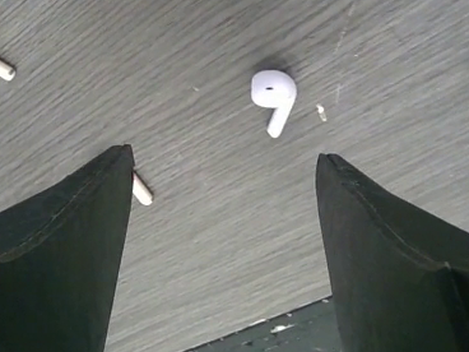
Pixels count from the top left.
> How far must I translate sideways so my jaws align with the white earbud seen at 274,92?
Right by 19 millimeters
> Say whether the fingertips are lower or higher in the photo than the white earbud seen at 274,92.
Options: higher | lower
lower
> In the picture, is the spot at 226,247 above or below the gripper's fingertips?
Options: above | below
below
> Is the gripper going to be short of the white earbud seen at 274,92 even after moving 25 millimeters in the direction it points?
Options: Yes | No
Yes
